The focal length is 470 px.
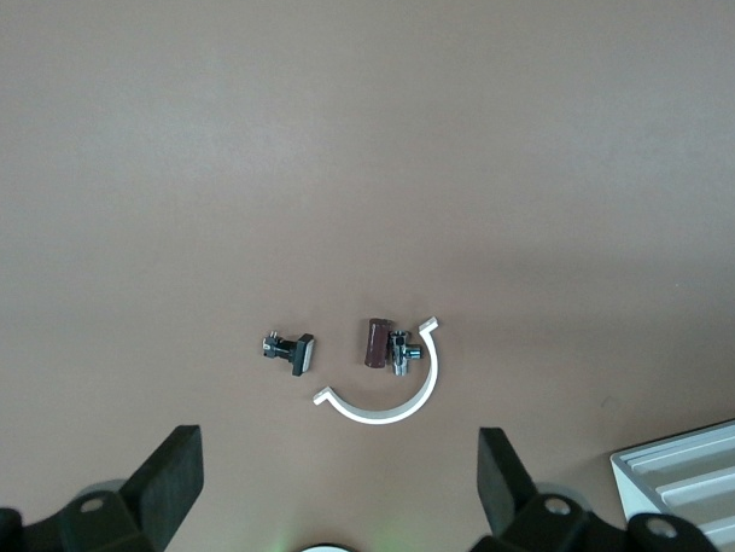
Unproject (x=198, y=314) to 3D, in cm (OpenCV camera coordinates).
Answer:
(-23.0, 5.3, 63.6)

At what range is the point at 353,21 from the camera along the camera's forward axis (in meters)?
0.566

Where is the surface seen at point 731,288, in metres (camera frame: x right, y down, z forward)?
(0.488, 0.016, 0.619)

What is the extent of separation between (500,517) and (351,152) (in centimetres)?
52.2

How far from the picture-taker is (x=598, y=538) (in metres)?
0.101

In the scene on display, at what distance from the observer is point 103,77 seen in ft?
1.908

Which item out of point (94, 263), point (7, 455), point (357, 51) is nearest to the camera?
point (357, 51)

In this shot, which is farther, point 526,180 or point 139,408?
point 139,408

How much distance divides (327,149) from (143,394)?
1.405ft

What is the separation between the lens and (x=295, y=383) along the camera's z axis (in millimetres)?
652

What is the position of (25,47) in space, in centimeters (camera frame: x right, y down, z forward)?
(-42.3, -28.2, 57.7)

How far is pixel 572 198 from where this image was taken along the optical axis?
0.600 metres

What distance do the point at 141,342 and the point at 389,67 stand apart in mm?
492

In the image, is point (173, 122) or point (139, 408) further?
point (139, 408)

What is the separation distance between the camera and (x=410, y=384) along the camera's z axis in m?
0.650

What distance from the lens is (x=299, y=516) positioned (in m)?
0.691

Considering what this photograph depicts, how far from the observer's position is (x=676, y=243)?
60.8 centimetres

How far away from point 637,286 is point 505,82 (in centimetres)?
32.1

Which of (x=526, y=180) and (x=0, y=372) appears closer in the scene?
(x=526, y=180)

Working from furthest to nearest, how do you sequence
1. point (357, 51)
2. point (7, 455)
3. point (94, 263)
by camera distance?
point (7, 455)
point (94, 263)
point (357, 51)

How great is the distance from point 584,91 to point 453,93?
0.536ft

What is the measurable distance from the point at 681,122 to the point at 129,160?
2.302 feet

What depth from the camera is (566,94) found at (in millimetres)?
577
